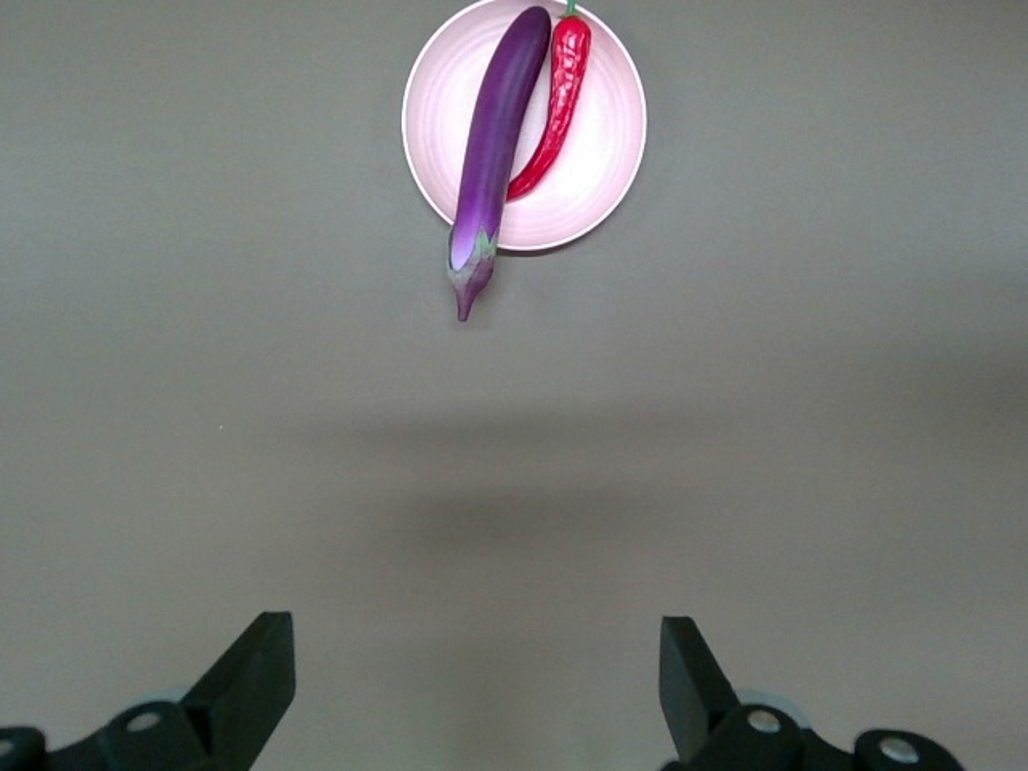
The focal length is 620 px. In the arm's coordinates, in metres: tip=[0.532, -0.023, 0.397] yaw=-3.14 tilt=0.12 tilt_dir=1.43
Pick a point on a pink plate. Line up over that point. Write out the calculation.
Pink plate: pixel (587, 183)
Where the gripper would land: (514, 371)
Gap right in the picture ≈ 0.064 m
Gap up in the picture ≈ 0.159 m
Picture right, in the arm's axes = (cos(yaw), sin(yaw)) = (cos(-3.14), sin(-3.14)) = (-1.000, -0.002)
Picture up, in the arm's axes = (-sin(yaw), cos(yaw)) = (0.002, -1.000)
Move = gap right × picture right + gap up × picture up = 0.064 × (-1.000, -0.002) + 0.159 × (0.002, -1.000) = (-0.064, -0.159) m
Target = tip + move = (0.532, -0.023) + (-0.064, -0.159) = (0.468, -0.182) m
Length of the move = √((-0.064)² + (-0.159)²) = 0.171 m
Already lined up (within 0.02 m)? 0.171 ≥ 0.02, so no
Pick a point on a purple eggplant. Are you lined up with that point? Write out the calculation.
Purple eggplant: pixel (511, 73)
Where the gripper would land: (514, 371)
Gap right in the picture ≈ 0.003 m
Gap up in the picture ≈ 0.237 m
Picture right, in the arm's axes = (cos(yaw), sin(yaw)) = (cos(-3.14), sin(-3.14)) = (-1.000, -0.002)
Picture up, in the arm's axes = (-sin(yaw), cos(yaw)) = (0.002, -1.000)
Move = gap right × picture right + gap up × picture up = 0.003 × (-1.000, -0.002) + 0.237 × (0.002, -1.000) = (-0.003, -0.237) m
Target = tip + move = (0.532, -0.023) + (-0.003, -0.237) = (0.529, -0.260) m
Length of the move = √((-0.003)² + (-0.237)²) = 0.237 m
Lined up (within 0.02 m)? 0.237 ≥ 0.02, so no
